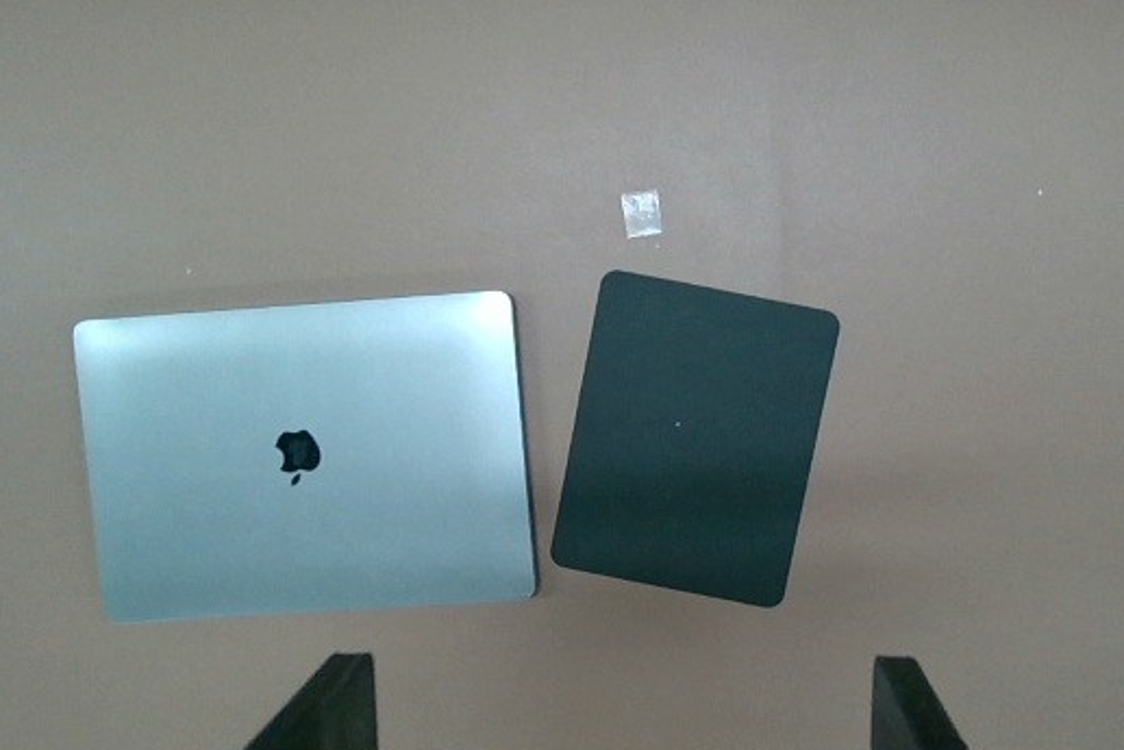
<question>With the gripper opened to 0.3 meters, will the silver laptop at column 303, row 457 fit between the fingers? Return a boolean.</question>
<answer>True</answer>
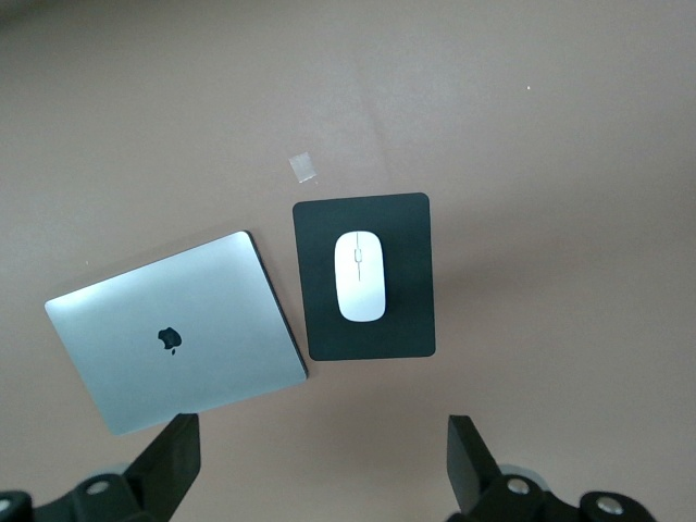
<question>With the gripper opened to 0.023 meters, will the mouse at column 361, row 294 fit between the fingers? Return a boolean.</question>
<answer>False</answer>
